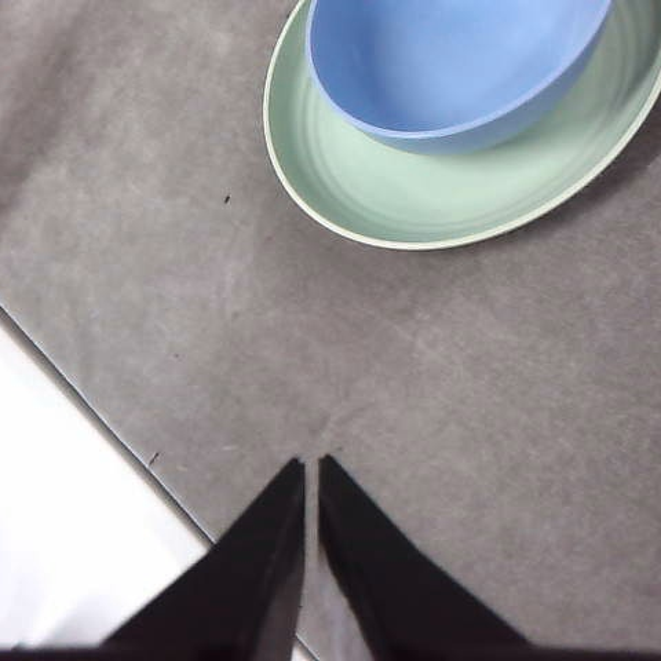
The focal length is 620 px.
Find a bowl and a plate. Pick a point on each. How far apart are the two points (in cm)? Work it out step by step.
Bowl: pixel (437, 76), depth ≈ 32.4 cm
Plate: pixel (382, 196), depth ≈ 32.2 cm
Difference in the image plane ≈ 6.9 cm
Depth difference = 32.4 − 32.2 = 0.2 cm
Straight-line distance = √(difference in the image plane² + depth difference²) = √(6.9² + 0.2²) = 6.9 cm
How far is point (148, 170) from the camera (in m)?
0.411
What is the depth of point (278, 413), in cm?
32.4
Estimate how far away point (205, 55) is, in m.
0.413
